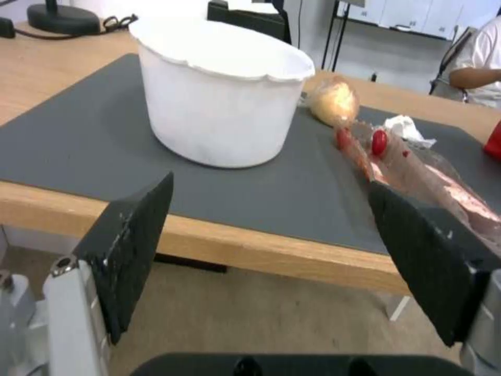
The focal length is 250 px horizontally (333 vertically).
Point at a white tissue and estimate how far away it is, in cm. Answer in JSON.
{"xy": [401, 124], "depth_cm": 45.5}
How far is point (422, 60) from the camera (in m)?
2.811
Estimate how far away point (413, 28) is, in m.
2.587
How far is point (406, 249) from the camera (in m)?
0.094
